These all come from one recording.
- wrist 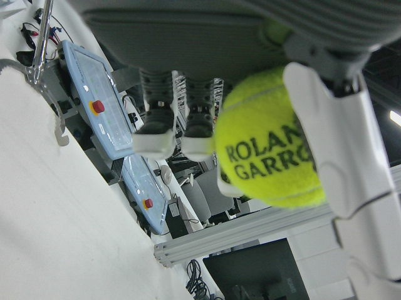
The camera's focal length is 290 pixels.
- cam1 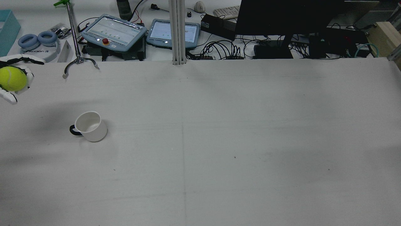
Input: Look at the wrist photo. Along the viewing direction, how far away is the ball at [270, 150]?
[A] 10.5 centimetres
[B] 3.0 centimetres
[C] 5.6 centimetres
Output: A
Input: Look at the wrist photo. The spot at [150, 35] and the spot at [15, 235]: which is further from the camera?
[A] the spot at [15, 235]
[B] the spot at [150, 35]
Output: A
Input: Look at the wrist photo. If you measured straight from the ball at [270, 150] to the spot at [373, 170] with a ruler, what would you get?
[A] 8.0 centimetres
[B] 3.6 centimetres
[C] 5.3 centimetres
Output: B
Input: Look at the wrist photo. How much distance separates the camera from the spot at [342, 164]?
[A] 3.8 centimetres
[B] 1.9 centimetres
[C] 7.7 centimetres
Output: C
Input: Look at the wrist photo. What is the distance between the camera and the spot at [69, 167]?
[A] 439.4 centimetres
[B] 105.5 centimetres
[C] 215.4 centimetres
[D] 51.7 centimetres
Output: D
